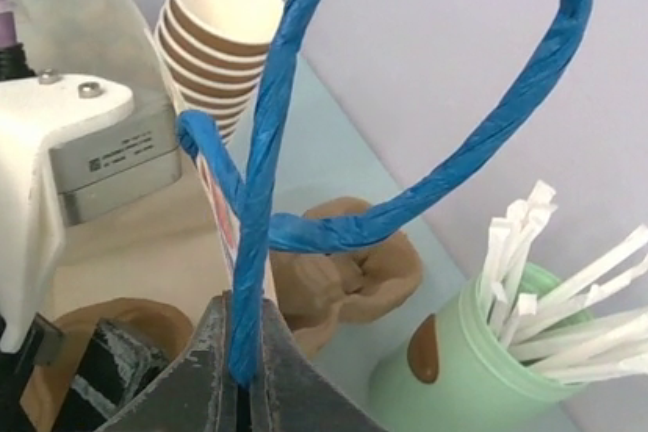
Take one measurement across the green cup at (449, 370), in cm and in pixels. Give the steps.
Real span ≈ 9.5 cm
Endpoints: (415, 334), (506, 431)
Span in pixels = √((506 - 415)² + (431 - 334)²) = 133 px
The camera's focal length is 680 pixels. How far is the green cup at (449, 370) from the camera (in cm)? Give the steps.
Depth = focal length × real span / span in pixels = 680 × 9.5 / 133 = 48.6 cm
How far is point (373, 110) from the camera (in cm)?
76.8
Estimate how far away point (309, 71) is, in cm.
83.1
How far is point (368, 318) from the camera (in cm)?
56.3
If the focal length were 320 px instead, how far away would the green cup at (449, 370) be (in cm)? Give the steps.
Depth = focal length × real span / span in pixels = 320 × 9.5 / 133 = 22.9 cm
